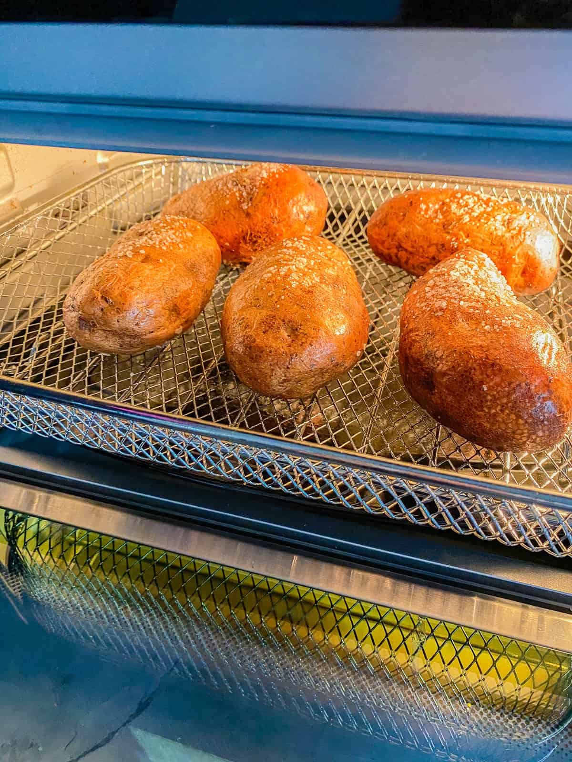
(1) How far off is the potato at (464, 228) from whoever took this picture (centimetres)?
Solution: Roughly 47.2 cm from the viewpoint.
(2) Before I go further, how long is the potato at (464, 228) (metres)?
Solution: 0.120 m or so.
